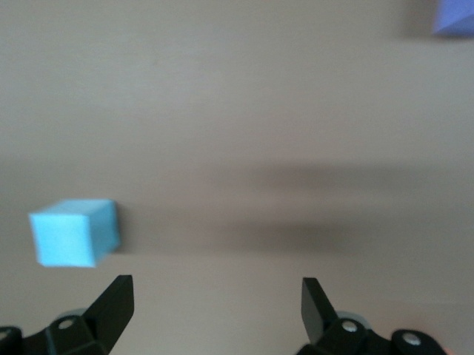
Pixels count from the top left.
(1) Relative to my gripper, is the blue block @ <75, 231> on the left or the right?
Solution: Left.
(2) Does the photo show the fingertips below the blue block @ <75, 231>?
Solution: Yes.
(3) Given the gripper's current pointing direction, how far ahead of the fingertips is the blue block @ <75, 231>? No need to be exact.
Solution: 6 in.
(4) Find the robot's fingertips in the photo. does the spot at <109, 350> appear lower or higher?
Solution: Lower.
